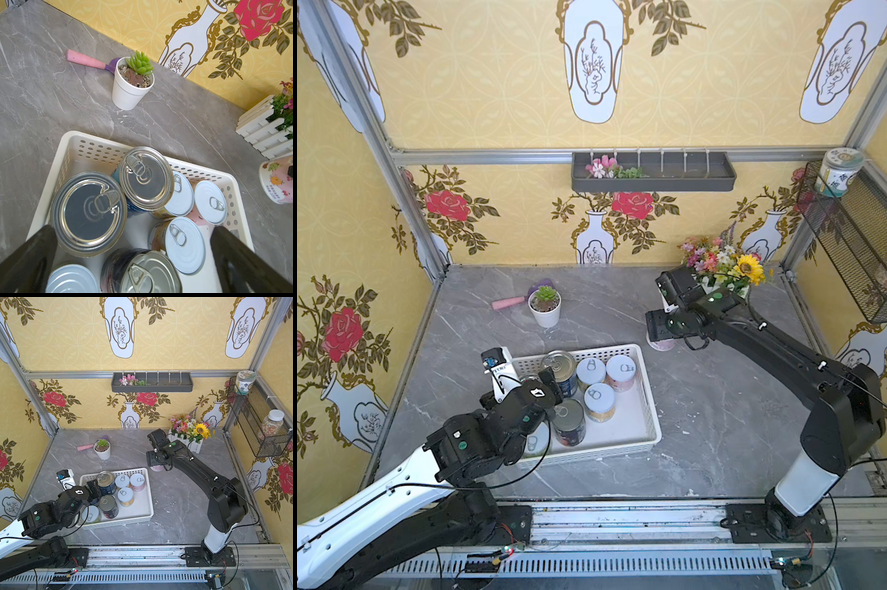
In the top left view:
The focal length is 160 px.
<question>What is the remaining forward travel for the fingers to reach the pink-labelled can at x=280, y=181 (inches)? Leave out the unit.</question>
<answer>6.1</answer>
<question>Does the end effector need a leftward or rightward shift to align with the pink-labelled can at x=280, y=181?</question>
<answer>right</answer>
